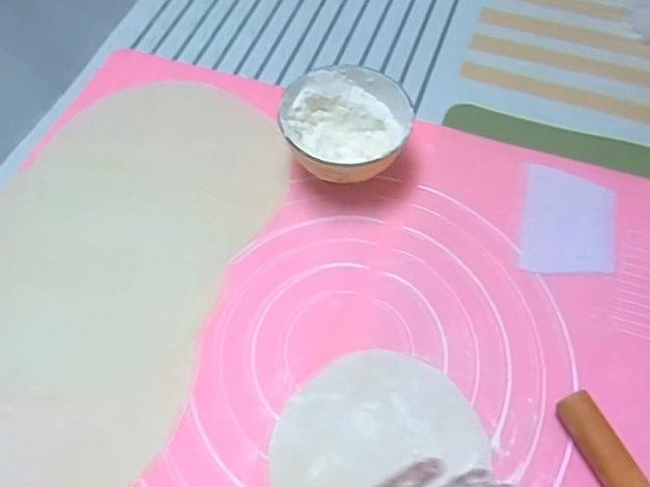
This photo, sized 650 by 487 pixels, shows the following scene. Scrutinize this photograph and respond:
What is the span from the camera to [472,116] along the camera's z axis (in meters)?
0.60

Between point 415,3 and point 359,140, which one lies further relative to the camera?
point 415,3

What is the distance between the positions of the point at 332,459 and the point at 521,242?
0.806 ft

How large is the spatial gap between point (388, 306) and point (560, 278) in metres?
0.15

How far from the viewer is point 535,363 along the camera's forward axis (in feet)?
1.47

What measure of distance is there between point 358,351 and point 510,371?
11.9 cm

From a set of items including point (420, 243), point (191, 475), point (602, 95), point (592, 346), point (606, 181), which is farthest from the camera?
point (602, 95)

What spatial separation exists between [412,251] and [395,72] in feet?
0.73

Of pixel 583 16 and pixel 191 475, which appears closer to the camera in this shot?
pixel 191 475

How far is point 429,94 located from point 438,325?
0.26m

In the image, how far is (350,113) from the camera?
54.2 centimetres

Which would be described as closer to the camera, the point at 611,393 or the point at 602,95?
the point at 611,393

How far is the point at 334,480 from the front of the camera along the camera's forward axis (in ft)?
1.33

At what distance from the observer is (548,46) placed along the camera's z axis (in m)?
0.66

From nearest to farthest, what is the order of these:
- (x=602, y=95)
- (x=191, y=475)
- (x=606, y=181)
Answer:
(x=191, y=475) < (x=606, y=181) < (x=602, y=95)

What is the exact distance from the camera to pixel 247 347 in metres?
0.46

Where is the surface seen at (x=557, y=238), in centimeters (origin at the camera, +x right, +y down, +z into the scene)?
(20.2, -0.5, 50.0)

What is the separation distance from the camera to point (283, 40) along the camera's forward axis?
65.1 centimetres

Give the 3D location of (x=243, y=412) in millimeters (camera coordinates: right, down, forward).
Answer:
(-61, 126, 431)

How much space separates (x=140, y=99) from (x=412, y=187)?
0.873ft

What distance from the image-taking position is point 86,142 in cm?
52.7

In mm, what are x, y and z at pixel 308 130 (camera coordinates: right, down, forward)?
(-15, -105, 537)

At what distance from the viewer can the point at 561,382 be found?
0.44m
